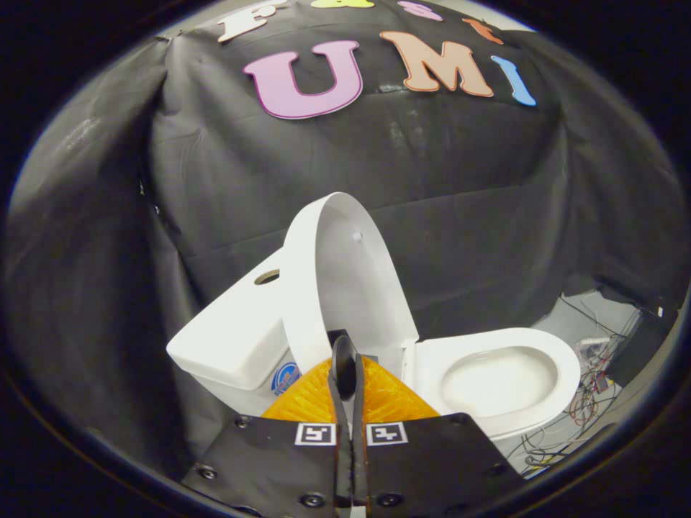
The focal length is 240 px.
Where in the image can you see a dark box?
(637, 345)

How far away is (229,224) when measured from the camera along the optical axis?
1.803ft

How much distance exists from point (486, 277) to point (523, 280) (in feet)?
0.73

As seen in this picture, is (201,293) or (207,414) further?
(201,293)

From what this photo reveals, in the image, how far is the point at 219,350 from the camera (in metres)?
0.17

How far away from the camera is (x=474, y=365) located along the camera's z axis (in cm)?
41.7

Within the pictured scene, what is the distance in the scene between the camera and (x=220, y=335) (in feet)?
0.61

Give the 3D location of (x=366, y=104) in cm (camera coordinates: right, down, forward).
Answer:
(4.9, -45.9, 48.3)

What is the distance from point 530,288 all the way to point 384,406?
3.398 ft

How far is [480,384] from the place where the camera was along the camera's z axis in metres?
0.39

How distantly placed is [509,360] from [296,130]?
811 mm

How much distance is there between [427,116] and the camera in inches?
20.00

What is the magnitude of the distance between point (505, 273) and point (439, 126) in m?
0.63

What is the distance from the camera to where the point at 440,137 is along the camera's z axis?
1.773 feet

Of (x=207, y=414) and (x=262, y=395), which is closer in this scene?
(x=262, y=395)

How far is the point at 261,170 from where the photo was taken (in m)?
0.52

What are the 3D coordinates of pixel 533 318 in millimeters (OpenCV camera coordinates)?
(900, 317, 830)

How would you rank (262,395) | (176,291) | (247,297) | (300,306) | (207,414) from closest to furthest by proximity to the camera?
(300,306) < (262,395) < (247,297) < (207,414) < (176,291)

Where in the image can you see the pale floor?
(565,316)
